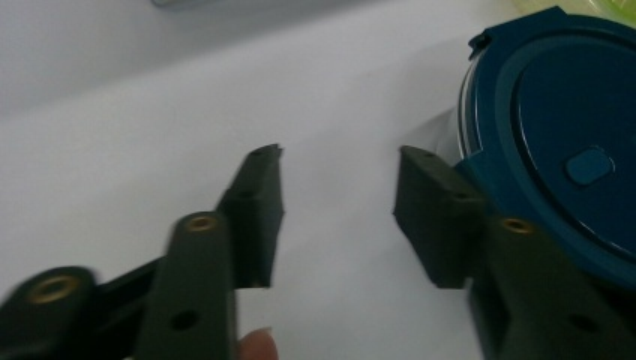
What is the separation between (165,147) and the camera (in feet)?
0.588

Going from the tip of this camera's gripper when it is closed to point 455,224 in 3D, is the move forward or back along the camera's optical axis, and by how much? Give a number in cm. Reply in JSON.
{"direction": "back", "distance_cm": 2.9}

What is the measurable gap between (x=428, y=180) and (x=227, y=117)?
0.137 meters

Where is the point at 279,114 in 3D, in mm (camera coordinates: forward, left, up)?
(198, 23, 40)

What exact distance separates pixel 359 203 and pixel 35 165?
170 mm

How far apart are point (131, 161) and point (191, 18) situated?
0.106 meters

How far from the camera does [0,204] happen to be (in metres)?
0.156

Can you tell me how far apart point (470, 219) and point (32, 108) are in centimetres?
22.1

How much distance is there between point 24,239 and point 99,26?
13.3 cm

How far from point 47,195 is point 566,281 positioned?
8.16 inches

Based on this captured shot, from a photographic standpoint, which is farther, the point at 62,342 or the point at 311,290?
the point at 311,290

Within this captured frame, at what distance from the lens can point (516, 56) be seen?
0.156m

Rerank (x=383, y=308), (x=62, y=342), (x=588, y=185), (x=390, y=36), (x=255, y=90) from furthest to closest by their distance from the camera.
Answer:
(x=390, y=36) → (x=255, y=90) → (x=383, y=308) → (x=588, y=185) → (x=62, y=342)

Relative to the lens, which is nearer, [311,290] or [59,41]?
[311,290]

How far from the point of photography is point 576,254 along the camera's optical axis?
0.110 metres

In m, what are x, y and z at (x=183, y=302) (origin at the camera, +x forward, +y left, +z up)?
(0.054, 0.022, -0.020)

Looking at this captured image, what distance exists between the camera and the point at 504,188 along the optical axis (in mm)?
124

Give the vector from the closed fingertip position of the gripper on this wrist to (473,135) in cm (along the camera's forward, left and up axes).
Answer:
(3.0, -6.1, 1.4)

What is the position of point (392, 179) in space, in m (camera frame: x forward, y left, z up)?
(0.193, -0.044, 0.001)

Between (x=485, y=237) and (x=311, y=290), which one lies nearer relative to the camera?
(x=485, y=237)

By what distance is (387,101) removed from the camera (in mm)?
214

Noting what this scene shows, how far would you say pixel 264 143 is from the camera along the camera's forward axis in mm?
189

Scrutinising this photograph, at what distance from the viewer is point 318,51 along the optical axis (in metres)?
0.220

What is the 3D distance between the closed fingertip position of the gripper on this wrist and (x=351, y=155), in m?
0.089

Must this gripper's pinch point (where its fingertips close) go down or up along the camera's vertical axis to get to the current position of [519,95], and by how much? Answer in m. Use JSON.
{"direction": "up", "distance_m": 0.034}

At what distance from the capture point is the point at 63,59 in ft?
0.620

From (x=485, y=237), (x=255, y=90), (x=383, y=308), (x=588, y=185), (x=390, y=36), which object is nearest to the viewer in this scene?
(x=485, y=237)
